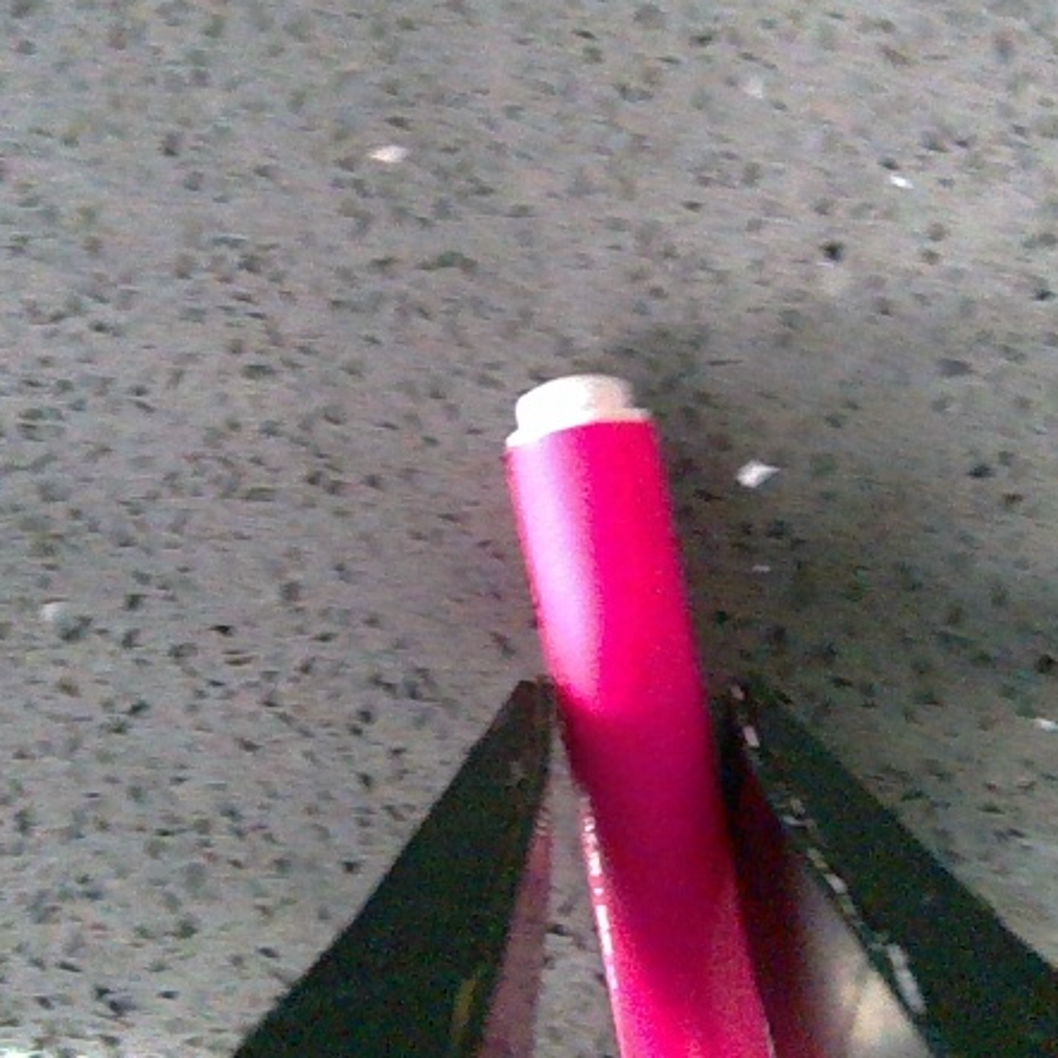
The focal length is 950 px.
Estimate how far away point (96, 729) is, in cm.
11.2
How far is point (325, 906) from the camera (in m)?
0.108
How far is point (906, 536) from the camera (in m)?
0.103
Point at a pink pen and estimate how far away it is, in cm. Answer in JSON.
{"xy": [581, 450], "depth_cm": 9.0}
